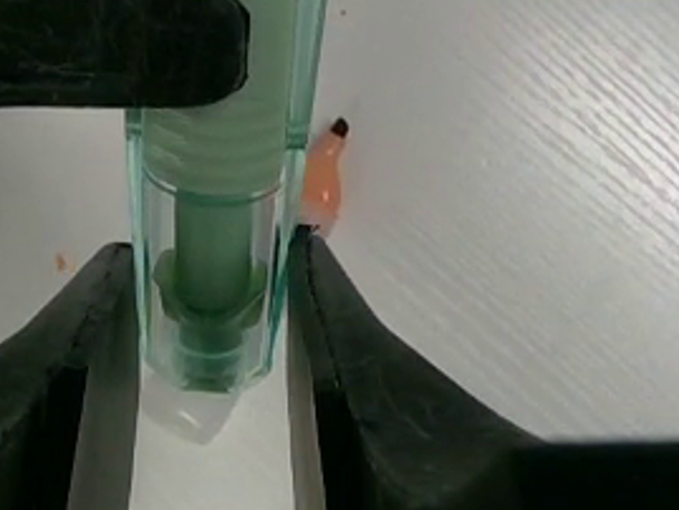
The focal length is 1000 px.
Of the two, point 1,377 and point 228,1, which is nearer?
point 1,377

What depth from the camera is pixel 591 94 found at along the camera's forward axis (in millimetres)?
299

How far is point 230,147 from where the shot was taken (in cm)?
13.2

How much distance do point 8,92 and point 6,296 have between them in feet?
0.641

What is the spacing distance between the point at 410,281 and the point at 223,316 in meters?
0.159

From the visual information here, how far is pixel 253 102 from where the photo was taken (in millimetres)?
130

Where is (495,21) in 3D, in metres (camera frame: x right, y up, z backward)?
(0.047, 0.070, -0.299)

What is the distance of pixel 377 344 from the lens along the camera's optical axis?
4.09 inches

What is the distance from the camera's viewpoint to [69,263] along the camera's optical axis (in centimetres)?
29.9

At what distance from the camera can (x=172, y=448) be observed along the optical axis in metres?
0.300

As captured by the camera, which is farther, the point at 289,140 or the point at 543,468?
the point at 289,140

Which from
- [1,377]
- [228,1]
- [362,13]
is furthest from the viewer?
[362,13]

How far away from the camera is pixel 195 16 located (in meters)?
0.115

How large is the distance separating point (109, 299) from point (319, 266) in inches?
1.13

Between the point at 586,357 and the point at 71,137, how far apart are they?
16.5cm

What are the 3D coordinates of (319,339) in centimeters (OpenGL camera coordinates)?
(-0.2, -0.9, -10.5)

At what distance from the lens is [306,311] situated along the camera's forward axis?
11.4 centimetres

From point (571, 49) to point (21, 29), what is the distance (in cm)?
21.6

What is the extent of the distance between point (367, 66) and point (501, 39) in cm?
4.1

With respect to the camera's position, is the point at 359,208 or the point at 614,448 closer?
the point at 614,448

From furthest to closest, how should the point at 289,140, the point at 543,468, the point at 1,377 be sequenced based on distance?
the point at 289,140 → the point at 1,377 → the point at 543,468

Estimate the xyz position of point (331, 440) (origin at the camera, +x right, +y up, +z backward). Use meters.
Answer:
(-0.001, -0.015, -0.082)

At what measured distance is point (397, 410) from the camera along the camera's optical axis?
8.7 cm
